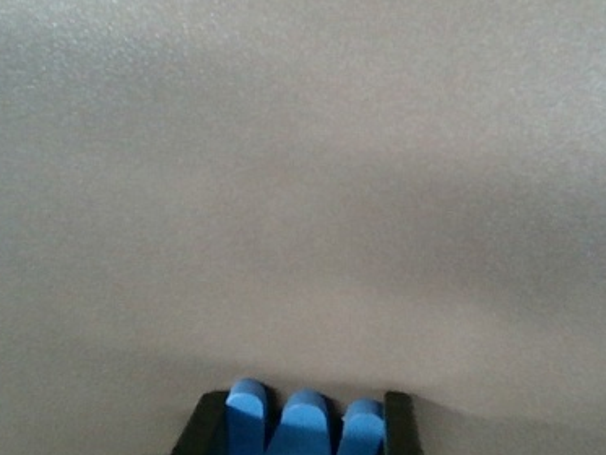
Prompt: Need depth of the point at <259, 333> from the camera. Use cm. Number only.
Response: 15.2

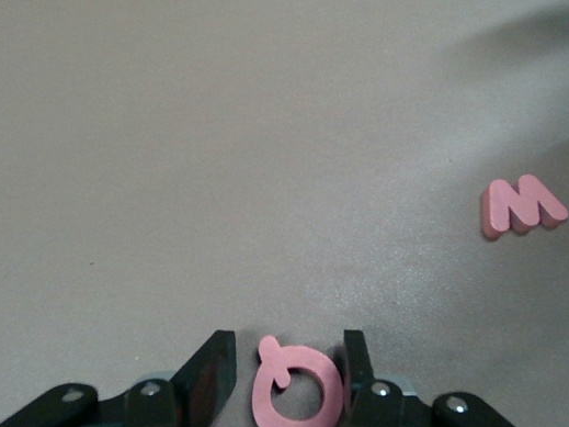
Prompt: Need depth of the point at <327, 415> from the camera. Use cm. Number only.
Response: 14.7

